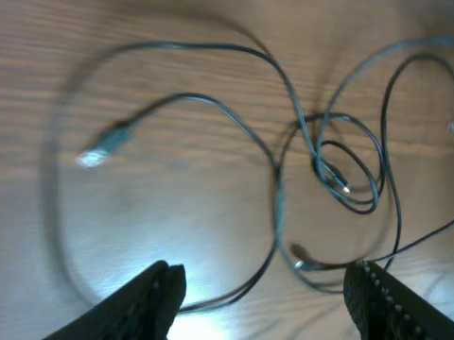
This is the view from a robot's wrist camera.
Give me the fingertip distance to the small plug at 111,140.
1) 0.224 m
2) 0.473 m
3) 2.100 m
4) 0.997 m
1)

